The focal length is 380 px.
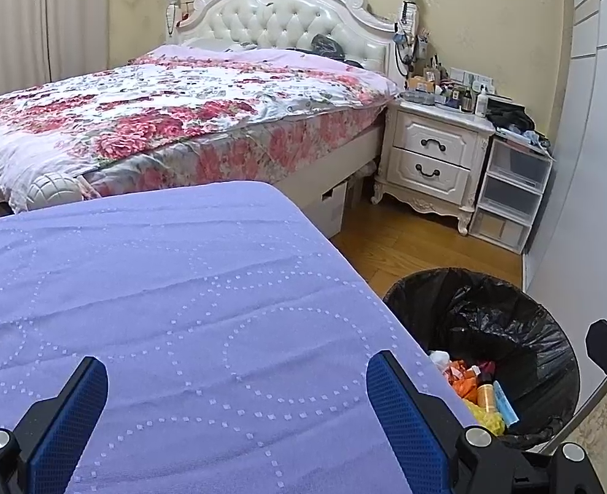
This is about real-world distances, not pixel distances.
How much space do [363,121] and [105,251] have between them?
1.39 m

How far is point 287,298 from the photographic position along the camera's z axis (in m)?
0.30

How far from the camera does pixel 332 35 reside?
200.4cm

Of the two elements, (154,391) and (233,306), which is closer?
(154,391)

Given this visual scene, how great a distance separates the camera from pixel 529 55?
5.224 ft

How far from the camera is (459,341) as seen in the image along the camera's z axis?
0.49m

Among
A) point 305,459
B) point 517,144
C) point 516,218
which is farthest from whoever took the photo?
point 516,218

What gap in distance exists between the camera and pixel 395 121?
1.74m

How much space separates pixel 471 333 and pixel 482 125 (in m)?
1.43

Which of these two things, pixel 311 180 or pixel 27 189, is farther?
pixel 311 180

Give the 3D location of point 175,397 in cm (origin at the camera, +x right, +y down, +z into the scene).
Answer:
(-7.7, 9.3, 21.0)

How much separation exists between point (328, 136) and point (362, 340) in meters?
1.12

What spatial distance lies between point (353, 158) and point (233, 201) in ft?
4.06

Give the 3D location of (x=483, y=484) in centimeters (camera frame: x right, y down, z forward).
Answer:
(4.0, 4.7, 6.0)

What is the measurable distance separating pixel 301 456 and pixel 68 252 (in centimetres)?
29.5

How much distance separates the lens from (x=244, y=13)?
2.18 m

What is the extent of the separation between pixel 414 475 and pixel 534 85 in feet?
7.32

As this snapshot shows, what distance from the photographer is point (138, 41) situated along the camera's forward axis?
276.3 centimetres

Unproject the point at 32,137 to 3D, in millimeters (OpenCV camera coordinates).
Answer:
(-539, -233, 597)

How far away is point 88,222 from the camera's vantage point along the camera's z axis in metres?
0.37

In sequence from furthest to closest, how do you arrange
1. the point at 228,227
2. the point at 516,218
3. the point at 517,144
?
the point at 516,218, the point at 517,144, the point at 228,227

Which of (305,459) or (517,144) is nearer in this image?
(305,459)

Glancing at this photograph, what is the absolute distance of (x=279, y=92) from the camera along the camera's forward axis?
1.10 meters
